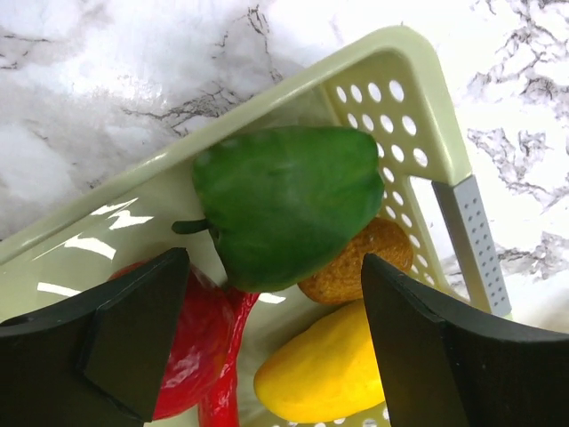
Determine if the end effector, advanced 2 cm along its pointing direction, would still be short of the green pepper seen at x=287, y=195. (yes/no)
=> No
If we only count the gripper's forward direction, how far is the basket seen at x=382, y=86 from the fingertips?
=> 4.5 cm
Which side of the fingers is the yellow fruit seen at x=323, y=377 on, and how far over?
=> Right 2.7 cm
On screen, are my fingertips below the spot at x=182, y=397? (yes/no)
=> No
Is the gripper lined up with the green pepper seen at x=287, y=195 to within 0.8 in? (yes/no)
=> No
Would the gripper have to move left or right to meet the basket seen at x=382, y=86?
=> Right
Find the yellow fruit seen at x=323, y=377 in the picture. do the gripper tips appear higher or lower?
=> Higher
